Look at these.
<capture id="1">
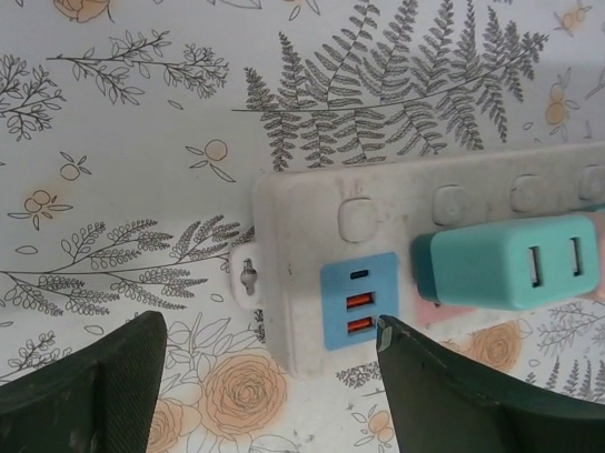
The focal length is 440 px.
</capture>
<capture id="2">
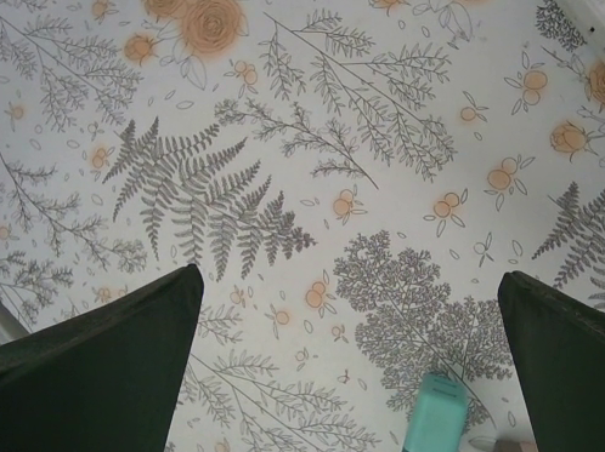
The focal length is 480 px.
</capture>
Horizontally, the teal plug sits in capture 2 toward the right.
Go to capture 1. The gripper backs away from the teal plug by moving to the left.
